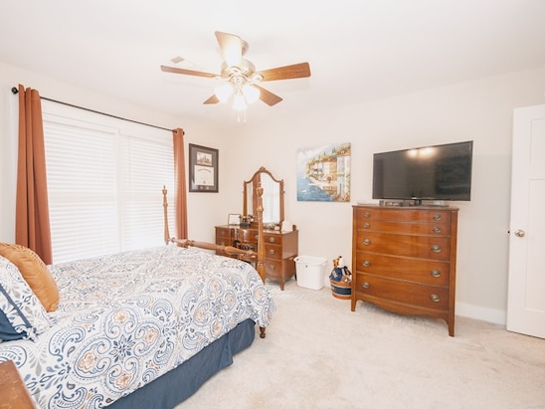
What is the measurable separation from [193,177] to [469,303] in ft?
12.8

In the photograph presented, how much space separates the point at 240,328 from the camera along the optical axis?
7.07 feet

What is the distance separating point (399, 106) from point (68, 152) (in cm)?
381

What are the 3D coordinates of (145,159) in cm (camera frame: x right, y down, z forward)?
(-172, -61, 347)

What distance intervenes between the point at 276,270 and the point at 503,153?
9.46 feet

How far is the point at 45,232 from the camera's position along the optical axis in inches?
96.1

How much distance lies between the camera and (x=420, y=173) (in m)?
2.71

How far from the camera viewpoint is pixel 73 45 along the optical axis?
2032mm

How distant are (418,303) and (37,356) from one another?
2898 mm

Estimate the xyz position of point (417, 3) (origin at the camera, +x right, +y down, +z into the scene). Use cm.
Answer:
(90, -126, 165)

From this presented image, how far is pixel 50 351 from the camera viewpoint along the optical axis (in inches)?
44.8

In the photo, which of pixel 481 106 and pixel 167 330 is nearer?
pixel 167 330

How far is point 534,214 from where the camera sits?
2466 millimetres

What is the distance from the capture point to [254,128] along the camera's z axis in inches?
172

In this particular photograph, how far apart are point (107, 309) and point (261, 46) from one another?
2106mm

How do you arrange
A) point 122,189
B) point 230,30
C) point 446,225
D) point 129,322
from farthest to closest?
point 122,189 > point 446,225 > point 230,30 > point 129,322

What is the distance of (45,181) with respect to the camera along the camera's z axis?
2.44m

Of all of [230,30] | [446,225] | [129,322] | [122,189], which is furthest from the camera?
[122,189]

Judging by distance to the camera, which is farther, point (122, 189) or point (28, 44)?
point (122, 189)

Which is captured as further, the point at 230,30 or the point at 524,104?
the point at 524,104

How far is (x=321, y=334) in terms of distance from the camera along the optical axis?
2508 mm

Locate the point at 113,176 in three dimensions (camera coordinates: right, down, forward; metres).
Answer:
(-1.95, -0.34, 3.14)

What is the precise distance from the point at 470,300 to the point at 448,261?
0.86 m
